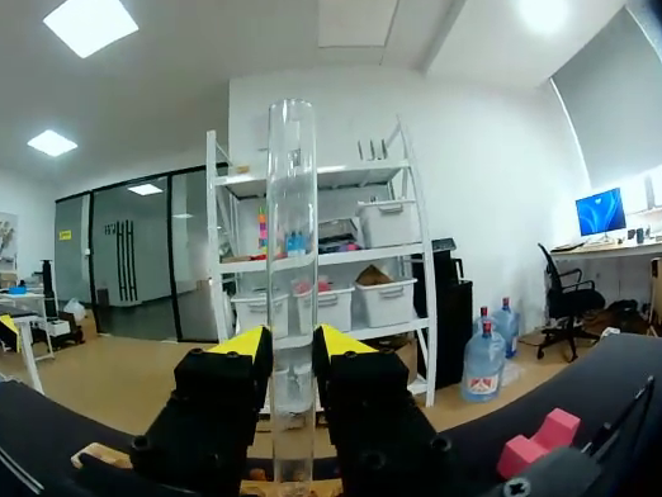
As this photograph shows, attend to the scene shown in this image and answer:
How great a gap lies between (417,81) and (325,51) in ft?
2.78

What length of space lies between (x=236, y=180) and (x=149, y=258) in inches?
100.79

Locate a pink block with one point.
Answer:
[534,445]

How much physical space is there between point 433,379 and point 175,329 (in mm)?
3074

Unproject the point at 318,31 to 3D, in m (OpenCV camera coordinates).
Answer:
(-0.037, -1.535, 1.441)

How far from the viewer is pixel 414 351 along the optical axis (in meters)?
1.45

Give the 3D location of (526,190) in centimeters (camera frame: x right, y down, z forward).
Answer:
(181.0, -47.8, 192.6)

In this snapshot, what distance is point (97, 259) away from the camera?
288.3cm

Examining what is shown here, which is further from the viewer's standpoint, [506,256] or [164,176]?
[164,176]

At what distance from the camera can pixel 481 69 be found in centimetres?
178.9

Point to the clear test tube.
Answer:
(292,226)

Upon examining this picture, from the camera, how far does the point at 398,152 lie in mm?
1903

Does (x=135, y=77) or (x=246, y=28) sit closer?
(x=246, y=28)

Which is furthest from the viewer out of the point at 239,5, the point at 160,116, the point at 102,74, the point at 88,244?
the point at 88,244

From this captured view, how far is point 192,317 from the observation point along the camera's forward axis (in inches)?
118.42

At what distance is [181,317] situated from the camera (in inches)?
118.05

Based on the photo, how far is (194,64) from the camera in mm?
1586

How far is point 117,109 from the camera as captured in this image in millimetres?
1831

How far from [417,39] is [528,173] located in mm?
1520
